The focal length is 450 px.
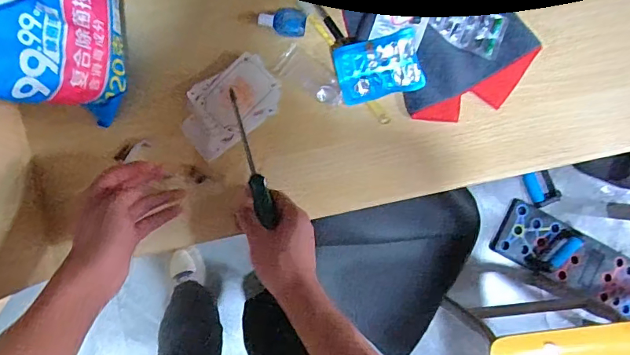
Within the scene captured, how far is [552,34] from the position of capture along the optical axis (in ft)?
1.835

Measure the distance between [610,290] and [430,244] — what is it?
1.802 feet

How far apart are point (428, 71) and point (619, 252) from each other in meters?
1.162

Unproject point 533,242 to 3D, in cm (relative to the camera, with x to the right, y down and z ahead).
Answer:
(62.0, 18.4, 128.1)

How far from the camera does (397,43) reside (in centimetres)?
50.2

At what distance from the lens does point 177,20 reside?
0.523m

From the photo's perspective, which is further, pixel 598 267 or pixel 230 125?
pixel 598 267

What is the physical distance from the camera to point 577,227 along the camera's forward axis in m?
1.311

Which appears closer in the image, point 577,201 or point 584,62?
point 584,62

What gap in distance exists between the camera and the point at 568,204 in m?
1.285

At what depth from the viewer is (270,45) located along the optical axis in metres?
0.523

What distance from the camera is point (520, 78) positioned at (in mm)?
554

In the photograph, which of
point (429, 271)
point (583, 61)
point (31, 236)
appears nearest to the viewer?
point (31, 236)

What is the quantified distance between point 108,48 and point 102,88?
0.134 ft

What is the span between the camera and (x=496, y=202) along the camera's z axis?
4.202ft

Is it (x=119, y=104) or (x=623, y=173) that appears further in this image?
(x=623, y=173)

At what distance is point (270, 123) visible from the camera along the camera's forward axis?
526mm

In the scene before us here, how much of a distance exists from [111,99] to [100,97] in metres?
0.016

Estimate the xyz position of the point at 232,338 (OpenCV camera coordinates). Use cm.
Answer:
(-22.1, 43.1, 120.8)

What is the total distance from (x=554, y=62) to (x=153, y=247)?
1.727ft

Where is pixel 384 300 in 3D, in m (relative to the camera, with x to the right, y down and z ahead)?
(0.186, 0.328, 1.208)

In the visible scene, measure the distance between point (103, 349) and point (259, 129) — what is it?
1.004 m

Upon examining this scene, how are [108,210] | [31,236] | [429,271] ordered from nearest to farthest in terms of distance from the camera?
[108,210], [31,236], [429,271]
